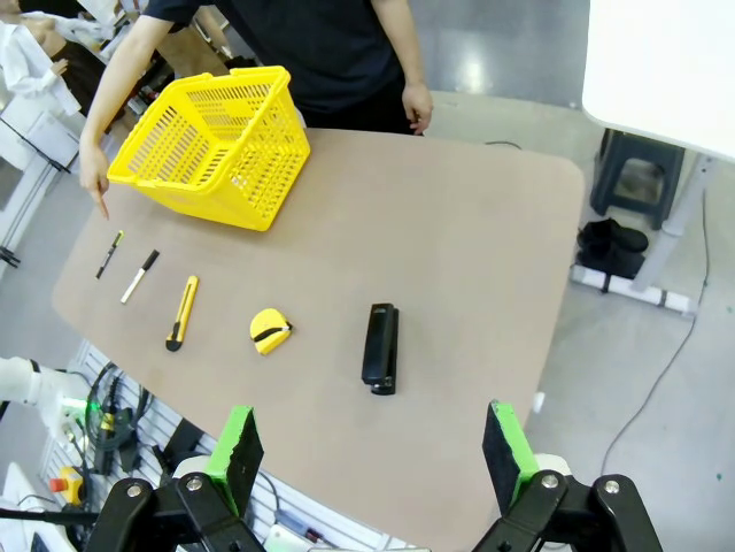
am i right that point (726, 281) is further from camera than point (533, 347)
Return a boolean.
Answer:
True
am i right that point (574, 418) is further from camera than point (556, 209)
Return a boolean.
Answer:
True
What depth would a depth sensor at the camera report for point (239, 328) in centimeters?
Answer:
66.1 cm.
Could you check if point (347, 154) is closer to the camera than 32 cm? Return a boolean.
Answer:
False
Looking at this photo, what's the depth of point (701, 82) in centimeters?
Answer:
56.3 cm.
